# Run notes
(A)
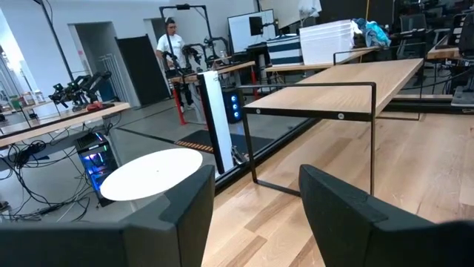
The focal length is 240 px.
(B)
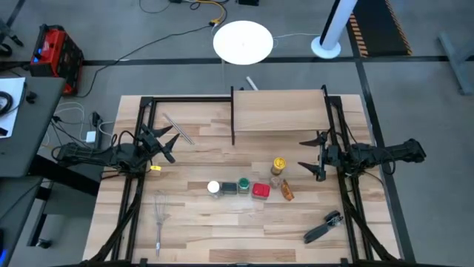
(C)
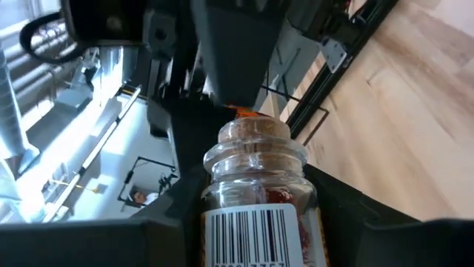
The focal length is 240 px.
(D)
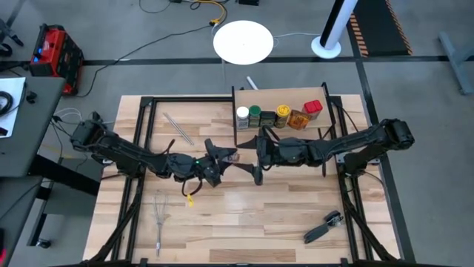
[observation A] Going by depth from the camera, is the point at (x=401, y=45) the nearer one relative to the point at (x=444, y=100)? No.
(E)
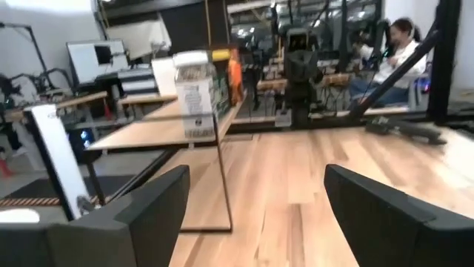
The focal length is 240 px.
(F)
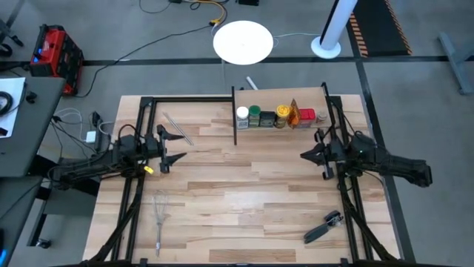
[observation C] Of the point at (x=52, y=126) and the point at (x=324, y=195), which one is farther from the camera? The point at (x=52, y=126).
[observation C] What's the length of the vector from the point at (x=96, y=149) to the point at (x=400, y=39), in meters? 4.27 m.
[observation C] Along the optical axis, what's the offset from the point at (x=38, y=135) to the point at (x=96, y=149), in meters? 0.80 m.
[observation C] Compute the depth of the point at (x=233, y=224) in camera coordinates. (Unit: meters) 0.06 m.
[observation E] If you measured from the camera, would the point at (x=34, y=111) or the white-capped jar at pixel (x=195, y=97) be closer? The white-capped jar at pixel (x=195, y=97).
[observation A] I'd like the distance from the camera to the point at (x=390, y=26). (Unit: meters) 3.31 m.
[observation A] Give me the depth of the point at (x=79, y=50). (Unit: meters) 4.74 m.
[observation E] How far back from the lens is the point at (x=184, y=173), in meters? 0.10 m.
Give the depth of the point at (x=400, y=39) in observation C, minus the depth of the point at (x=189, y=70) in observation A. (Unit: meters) -3.56 m.
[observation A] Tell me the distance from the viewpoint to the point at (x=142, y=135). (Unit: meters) 4.02 m.
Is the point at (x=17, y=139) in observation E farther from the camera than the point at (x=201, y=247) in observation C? Yes.
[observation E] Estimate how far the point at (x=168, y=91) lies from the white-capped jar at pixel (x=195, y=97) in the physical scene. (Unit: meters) 2.20 m.
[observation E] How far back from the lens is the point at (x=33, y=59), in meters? 3.59 m.
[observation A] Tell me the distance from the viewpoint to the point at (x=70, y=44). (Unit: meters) 4.64 m.
